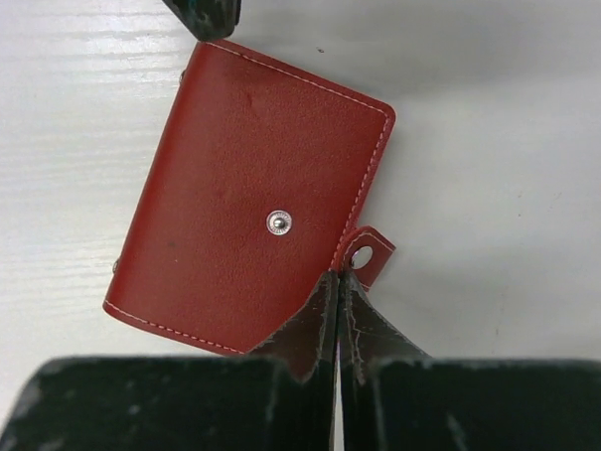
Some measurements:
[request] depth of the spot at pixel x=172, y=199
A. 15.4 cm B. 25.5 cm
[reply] A.
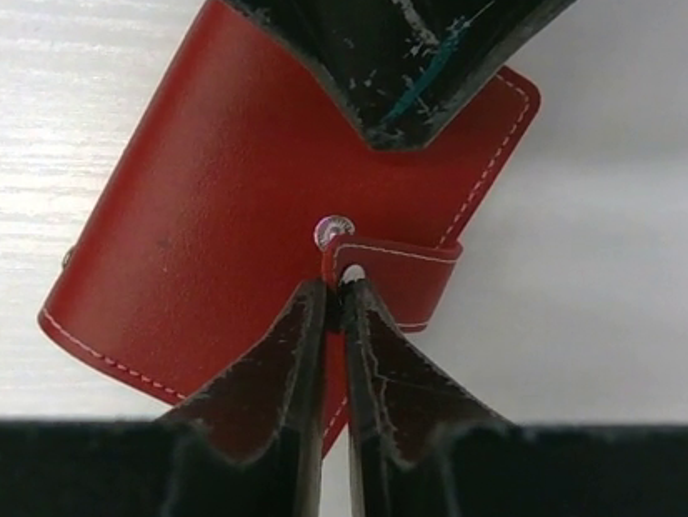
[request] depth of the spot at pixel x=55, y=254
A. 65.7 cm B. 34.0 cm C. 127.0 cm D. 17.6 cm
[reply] D.
